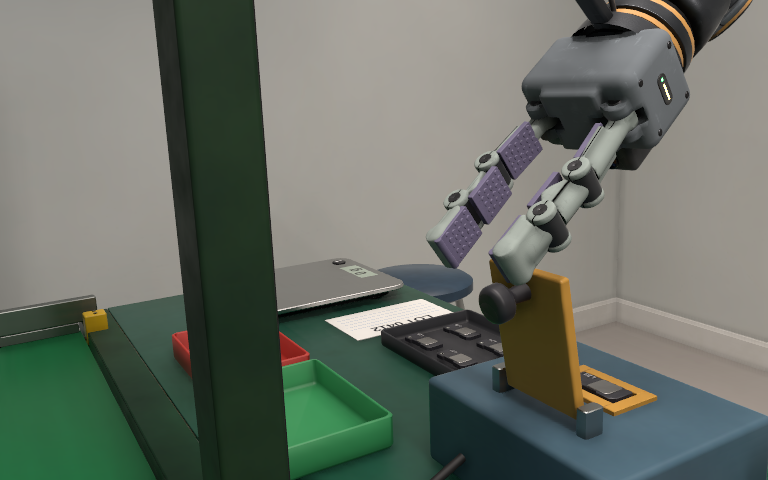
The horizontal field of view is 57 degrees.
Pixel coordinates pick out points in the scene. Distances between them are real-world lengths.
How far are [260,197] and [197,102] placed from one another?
0.162 feet

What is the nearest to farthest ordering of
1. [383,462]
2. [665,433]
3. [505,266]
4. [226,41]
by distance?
[226,41] < [505,266] < [665,433] < [383,462]

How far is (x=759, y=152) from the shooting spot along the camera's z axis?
2322 millimetres

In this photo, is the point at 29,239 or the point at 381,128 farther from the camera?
the point at 381,128

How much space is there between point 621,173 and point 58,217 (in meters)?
2.078

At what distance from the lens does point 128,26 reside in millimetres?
1810

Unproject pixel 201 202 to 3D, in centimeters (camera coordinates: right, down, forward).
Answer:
(-7.8, -1.6, 30.1)

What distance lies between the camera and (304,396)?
0.578 m

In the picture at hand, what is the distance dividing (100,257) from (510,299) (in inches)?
67.24

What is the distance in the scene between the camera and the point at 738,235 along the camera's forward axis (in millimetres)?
2429

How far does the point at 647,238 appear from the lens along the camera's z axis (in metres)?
2.765

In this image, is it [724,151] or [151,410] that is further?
[724,151]

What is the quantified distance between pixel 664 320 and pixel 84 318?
2.439m

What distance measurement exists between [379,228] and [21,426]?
1.753m

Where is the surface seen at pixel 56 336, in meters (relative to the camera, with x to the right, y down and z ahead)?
(-0.368, 0.108, 0.788)

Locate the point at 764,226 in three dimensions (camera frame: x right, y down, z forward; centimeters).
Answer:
(127.1, -4.5, 234.3)

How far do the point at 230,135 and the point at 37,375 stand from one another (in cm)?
50.1

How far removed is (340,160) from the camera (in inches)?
85.99

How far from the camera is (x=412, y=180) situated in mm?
2332

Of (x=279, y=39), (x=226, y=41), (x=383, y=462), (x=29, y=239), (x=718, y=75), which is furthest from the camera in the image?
(x=718, y=75)

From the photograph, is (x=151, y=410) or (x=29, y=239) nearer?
(x=151, y=410)

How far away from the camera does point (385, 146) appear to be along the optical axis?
2.258 metres

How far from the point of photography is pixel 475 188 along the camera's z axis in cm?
39.1
